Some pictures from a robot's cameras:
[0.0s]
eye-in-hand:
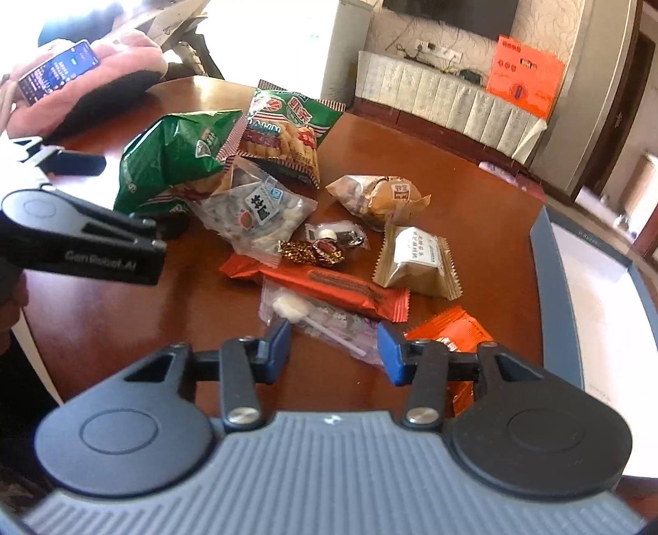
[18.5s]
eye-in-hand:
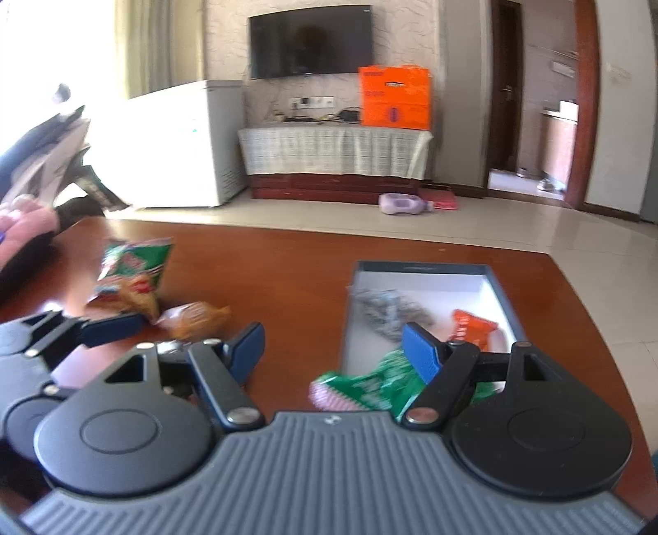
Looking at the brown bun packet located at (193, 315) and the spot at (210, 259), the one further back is the spot at (210, 259).
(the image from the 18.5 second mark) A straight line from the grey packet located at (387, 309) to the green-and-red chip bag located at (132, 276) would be 0.32 metres long.
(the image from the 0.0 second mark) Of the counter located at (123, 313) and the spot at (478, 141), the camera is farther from the spot at (478, 141).
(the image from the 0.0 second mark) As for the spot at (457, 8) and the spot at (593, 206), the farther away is the spot at (593, 206).
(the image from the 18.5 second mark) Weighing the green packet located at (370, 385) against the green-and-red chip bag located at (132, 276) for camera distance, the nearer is the green packet.
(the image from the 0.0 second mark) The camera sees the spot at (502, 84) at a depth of 1.37 metres.
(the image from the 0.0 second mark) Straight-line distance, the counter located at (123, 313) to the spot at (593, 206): 3.22 metres.
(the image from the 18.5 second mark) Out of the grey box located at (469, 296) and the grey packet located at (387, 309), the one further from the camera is the grey box.
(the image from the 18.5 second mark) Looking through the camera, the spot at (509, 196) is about 2.24 metres away.
